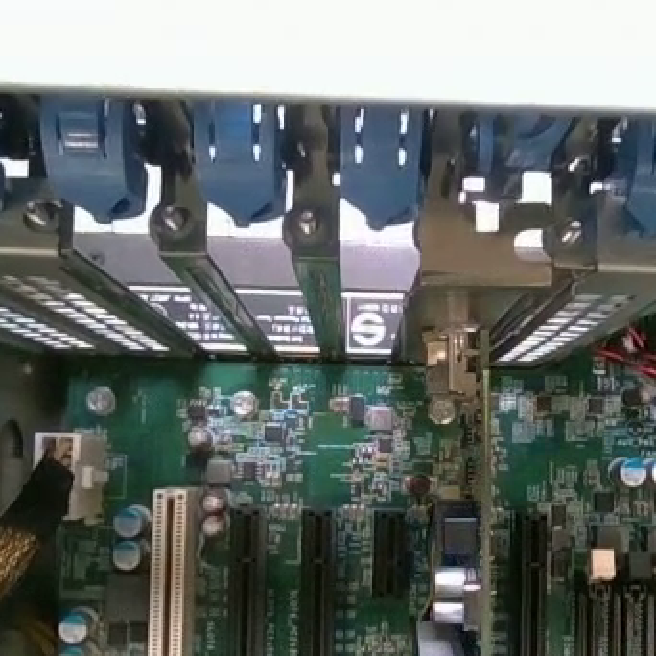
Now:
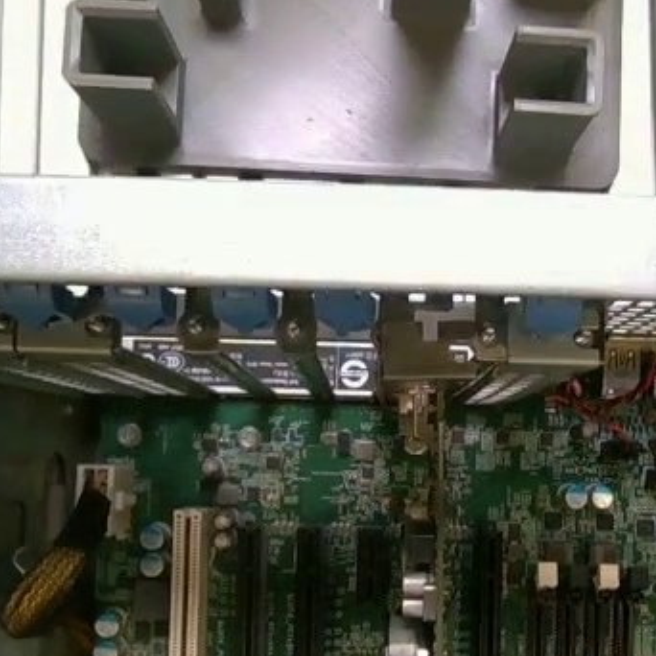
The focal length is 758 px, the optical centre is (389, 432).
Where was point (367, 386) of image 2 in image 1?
[384, 344]
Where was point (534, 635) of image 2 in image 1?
[583, 637]
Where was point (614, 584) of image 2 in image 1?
out of view
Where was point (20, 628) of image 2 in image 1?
out of view
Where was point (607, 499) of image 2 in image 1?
out of view
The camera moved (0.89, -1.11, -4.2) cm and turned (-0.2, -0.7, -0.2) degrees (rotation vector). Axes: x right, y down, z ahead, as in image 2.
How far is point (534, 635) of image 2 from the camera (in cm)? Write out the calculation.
Match in image 1: (583, 637)
Lens distortion: small
Corrected for the turn = (583, 637) rotated by (0.2, 0.7, 0.2) degrees = (592, 636)
Disparity in x = 592 - 534 = 58 px
Pixels from centre = 592 - 389 = 203 px
Depth = (focal length * move right - pixels from centre * move ahead) / disparity = (758 * 0.89 - 203 * (-4.2)) / 58 = (674.62 - (-852.6)) / 58 = 1527.22 / 58 = 26.3 cm
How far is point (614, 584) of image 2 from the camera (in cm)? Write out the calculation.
Match in image 1: out of view, so can't triangulate
Depth by eye ~ 25.1 cm
